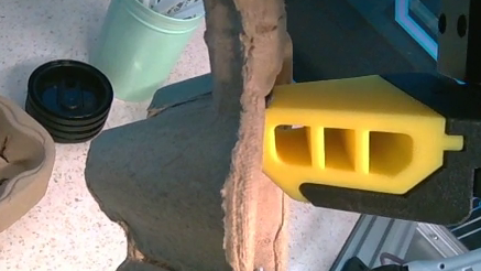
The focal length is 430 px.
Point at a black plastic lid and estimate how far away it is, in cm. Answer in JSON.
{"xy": [69, 94], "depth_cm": 49.1}
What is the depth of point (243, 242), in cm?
7.9
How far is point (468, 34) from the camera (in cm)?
11.9
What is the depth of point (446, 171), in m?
0.093
